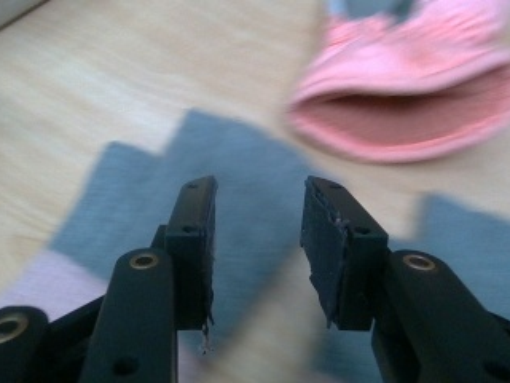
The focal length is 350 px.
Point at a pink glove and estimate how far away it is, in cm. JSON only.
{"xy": [413, 90], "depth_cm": 14.2}
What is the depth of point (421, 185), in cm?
17.2
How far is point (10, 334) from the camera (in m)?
0.055
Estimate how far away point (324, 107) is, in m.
0.169
